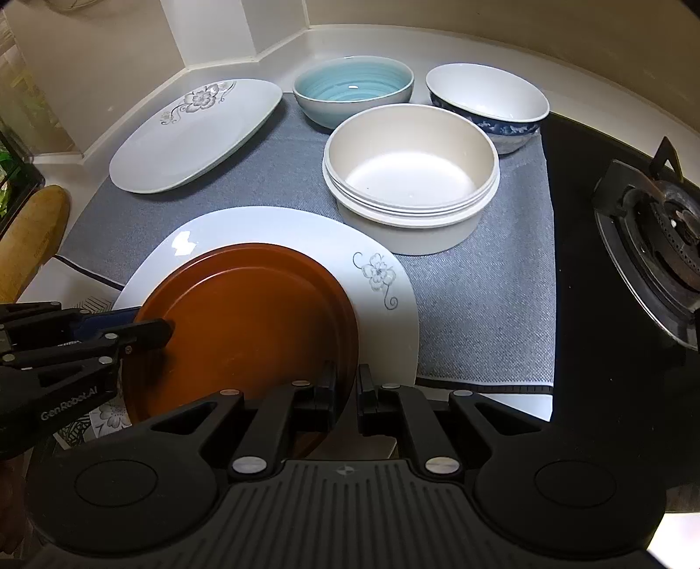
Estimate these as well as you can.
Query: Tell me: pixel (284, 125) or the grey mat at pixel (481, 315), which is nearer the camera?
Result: the grey mat at pixel (481, 315)
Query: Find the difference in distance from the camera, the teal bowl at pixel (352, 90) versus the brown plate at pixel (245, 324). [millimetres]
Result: 133 millimetres
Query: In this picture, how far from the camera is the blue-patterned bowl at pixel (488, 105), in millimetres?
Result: 269 millimetres
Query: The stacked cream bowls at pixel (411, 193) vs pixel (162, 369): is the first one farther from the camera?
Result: yes
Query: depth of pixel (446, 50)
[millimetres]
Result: 356 millimetres
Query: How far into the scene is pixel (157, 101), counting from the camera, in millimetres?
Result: 359 millimetres
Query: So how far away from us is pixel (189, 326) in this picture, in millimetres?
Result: 180 millimetres
